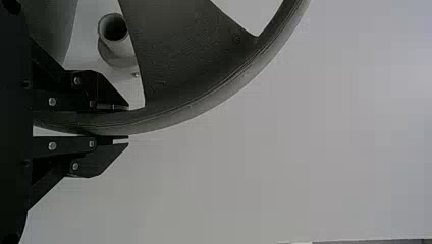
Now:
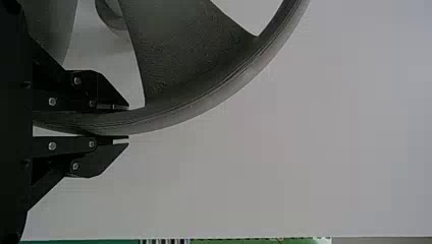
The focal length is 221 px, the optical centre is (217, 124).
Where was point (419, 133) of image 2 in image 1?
[371, 152]
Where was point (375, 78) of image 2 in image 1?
[335, 106]
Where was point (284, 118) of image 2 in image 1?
[259, 140]
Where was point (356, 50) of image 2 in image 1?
[318, 82]
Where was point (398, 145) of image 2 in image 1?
[354, 162]
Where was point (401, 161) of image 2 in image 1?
[357, 175]
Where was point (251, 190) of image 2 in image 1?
[230, 203]
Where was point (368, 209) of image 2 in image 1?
[330, 218]
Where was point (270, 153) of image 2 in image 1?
[247, 170]
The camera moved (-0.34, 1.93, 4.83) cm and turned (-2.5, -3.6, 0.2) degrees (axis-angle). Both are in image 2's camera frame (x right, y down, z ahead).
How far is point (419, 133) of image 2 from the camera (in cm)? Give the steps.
Same point in image 1: (371, 152)
Lens distortion: small
Corrected for the turn = (371, 152) rotated by (2.5, 3.6, -0.2) degrees = (392, 143)
Shift in x = 392 - 419 = -27 px
Pixels from centre = 392 - 217 = 175 px
Depth = (focal length * move right - pixels from centre * move ahead) / shift = (221 * (-0.34) - 175 * 4.83) / (-27) = (-75.14 - 845.25) / (-27) = -920.39 / (-27) = 34.1 cm
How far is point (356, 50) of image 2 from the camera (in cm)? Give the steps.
Same point in image 1: (318, 82)
Lens distortion: small
Corrected for the turn = (318, 82) rotated by (2.5, 3.6, -0.2) degrees = (336, 70)
Shift in x = 336 - 356 = -20 px
Pixels from centre = 336 - 217 = 119 px
Depth = (focal length * move right - pixels from centre * move ahead) / shift = (221 * (-0.34) - 119 * 4.83) / (-20) = (-75.14 - 574.77) / (-20) = -649.91 / (-20) = 32.5 cm
